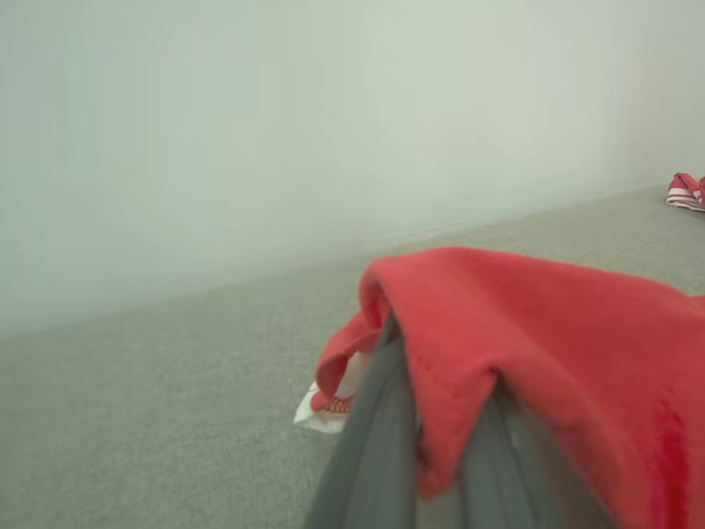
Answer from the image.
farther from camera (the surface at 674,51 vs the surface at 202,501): The surface at 674,51
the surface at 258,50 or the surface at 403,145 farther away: The surface at 403,145
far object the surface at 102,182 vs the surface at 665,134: The surface at 665,134
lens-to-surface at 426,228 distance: 55.6 centimetres
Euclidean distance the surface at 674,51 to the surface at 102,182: 78.7 centimetres
